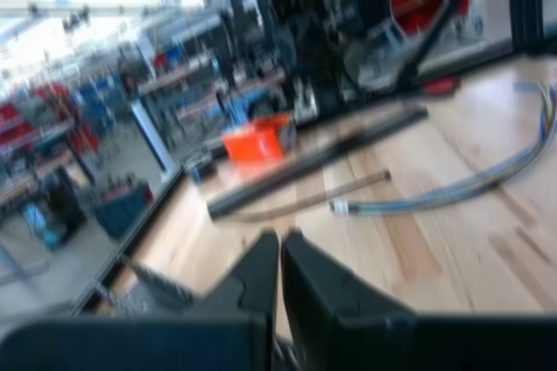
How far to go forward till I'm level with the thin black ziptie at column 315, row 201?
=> Roughly 328 mm ahead of the tips.
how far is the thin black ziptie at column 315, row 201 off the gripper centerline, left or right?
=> 78 mm to the right or so.
